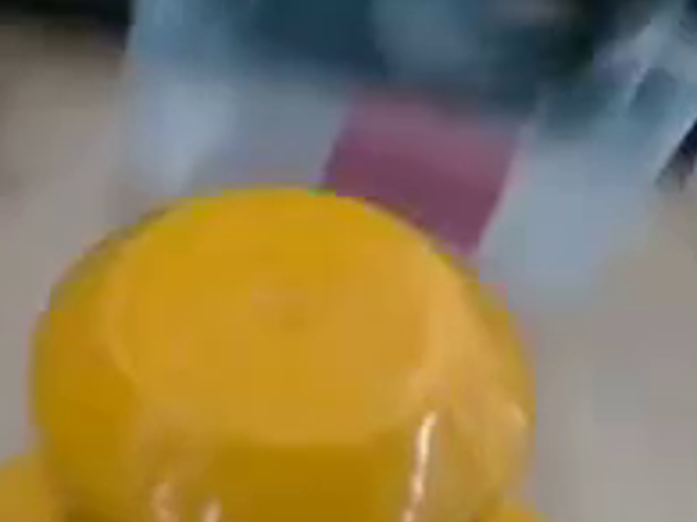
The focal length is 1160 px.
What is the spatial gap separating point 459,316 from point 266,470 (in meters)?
0.016

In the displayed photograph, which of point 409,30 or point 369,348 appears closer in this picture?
point 369,348

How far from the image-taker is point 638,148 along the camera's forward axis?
385 millimetres

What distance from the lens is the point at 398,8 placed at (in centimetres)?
52.0

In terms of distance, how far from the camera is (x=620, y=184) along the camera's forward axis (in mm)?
389

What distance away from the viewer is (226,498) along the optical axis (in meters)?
0.064

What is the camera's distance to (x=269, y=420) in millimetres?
65

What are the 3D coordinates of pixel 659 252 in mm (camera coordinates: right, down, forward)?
(110, -2, 463)

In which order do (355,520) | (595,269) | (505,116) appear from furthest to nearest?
(505,116) → (595,269) → (355,520)

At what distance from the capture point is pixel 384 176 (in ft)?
1.269

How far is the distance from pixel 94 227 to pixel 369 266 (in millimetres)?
304

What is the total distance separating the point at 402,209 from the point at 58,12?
7.49 inches

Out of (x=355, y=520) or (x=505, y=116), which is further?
(x=505, y=116)

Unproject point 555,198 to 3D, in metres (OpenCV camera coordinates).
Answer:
(0.062, -0.018, 0.390)

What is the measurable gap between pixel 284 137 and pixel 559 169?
8.5 cm

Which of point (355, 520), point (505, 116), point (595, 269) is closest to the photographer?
point (355, 520)

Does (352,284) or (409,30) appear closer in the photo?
(352,284)

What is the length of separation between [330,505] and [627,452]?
0.298 meters

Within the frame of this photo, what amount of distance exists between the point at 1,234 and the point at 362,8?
226 millimetres

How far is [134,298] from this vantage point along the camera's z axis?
6.9 cm

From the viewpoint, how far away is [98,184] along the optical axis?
38.8 cm

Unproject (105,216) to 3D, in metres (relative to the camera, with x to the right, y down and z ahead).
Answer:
(-0.079, -0.015, 0.374)

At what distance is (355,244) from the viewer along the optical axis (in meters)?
0.074
